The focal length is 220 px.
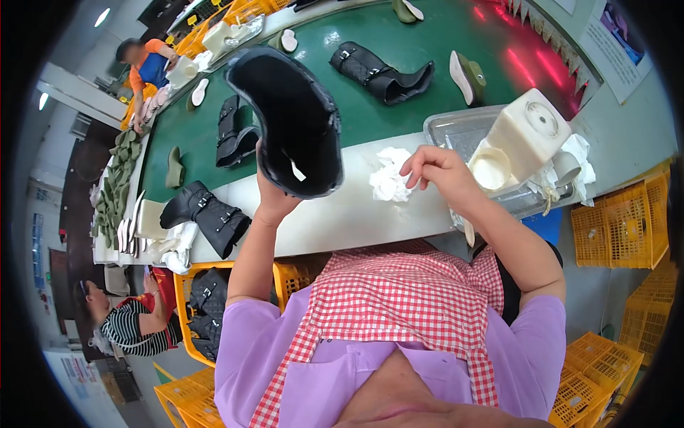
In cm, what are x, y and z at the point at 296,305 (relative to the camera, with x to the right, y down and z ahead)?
(-7.8, 13.4, 29.2)

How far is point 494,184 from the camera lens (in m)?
0.388

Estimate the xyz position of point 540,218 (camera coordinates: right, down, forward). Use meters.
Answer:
(0.757, 0.026, 0.627)

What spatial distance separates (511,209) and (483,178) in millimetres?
117

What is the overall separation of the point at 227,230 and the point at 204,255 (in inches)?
8.71

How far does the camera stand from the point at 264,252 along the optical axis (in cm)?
35.4

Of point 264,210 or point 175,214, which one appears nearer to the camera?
point 264,210

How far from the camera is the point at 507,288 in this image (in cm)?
34.4

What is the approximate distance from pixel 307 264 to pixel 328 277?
0.487 meters

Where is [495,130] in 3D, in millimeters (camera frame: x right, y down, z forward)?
(294, -165, 351)

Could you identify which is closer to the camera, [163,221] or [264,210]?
[264,210]

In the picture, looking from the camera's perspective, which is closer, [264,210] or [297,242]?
[264,210]

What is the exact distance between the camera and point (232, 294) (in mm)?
353

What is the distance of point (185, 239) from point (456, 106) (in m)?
0.988

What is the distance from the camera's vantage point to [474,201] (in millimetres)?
253

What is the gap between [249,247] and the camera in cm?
34.3

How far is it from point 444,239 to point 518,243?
925mm

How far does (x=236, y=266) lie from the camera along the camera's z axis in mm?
353

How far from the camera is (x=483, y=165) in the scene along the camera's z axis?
401mm

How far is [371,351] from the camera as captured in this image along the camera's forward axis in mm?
202

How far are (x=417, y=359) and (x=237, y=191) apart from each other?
0.647 metres
